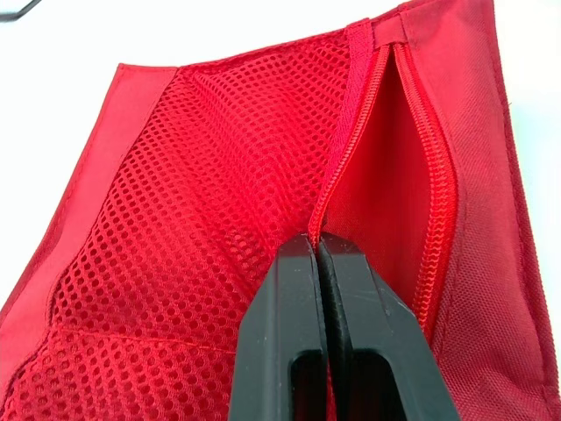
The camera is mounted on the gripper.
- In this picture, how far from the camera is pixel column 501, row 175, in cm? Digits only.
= 9.5
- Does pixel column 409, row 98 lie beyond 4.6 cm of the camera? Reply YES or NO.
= YES
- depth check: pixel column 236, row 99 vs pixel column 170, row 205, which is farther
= pixel column 236, row 99
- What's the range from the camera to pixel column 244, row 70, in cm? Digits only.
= 15.4
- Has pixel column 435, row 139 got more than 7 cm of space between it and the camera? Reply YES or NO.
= YES
